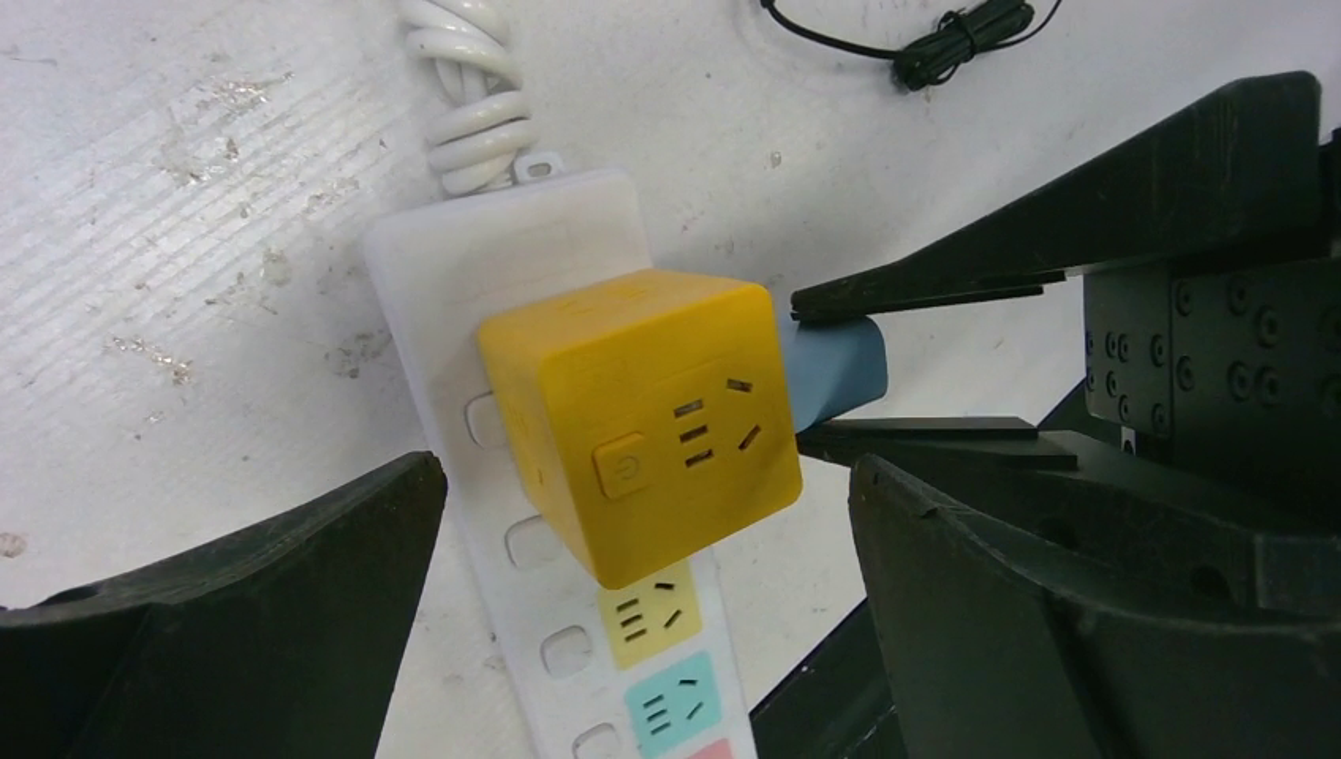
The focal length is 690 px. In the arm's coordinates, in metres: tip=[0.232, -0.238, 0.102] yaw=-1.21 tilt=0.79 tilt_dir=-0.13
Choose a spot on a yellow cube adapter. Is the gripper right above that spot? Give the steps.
Yellow cube adapter: pixel (641, 421)
Spot straight below the gripper: (636, 460)
Offset right in the image ≈ 0.002 m
Offset up in the image ≈ 0.009 m
Image right, in the arm's axes = (cos(yaw), sin(yaw)) = (cos(-1.21), sin(-1.21)) = (0.353, -0.936)
Image up, in the arm's axes = (-sin(yaw), cos(yaw)) = (0.936, 0.353)
Move = offset right × image right + offset up × image up = 0.002 × (0.353, -0.936) + 0.009 × (0.936, 0.353) = (0.009, 0.001) m
Target = tip + move = (0.232, -0.238) + (0.009, 0.001) = (0.241, -0.237) m
Distance to move = √(0.009² + 0.001²) = 0.009 m
Lined up (within 0.02 m)? 0.009 < 0.02, so yes
